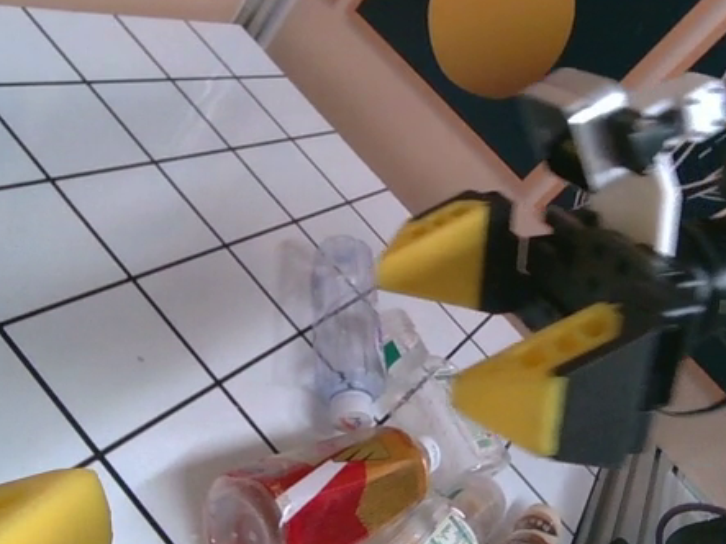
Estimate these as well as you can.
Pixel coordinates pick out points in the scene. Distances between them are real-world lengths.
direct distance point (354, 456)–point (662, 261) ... 23 cm.
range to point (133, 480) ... 39 cm.
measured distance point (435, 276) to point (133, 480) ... 22 cm.
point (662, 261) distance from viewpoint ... 24 cm.
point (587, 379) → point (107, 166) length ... 46 cm.
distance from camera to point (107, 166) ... 55 cm.
